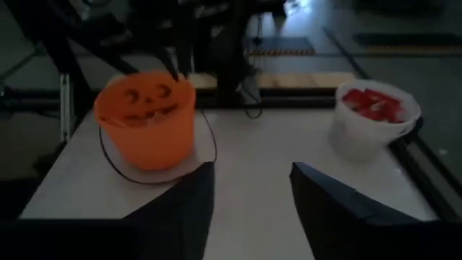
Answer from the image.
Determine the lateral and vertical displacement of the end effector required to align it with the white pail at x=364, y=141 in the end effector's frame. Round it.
right by 24 cm, down by 12 cm
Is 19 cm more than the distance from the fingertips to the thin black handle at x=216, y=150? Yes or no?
no
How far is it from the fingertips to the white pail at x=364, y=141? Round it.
41 cm
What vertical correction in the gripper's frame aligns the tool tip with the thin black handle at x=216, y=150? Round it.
down by 16 cm
